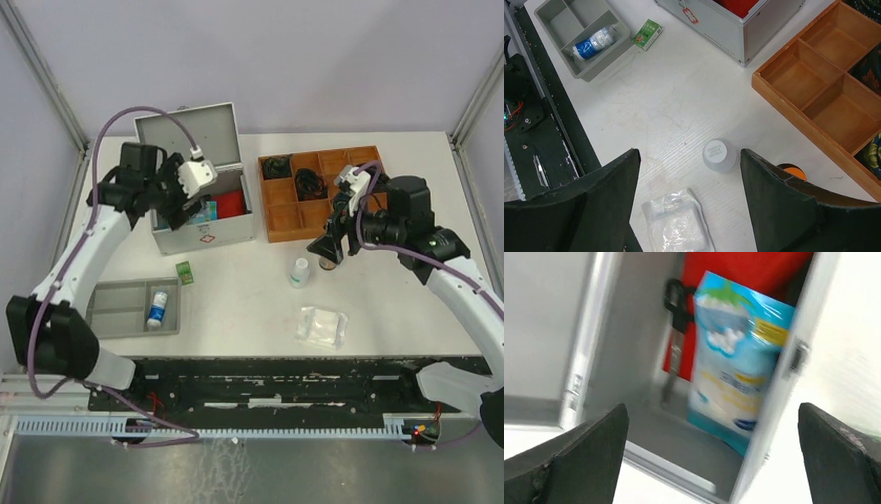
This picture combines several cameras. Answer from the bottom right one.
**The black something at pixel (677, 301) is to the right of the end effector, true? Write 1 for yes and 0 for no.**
0

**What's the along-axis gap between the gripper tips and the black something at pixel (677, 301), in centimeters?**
17.6 centimeters.

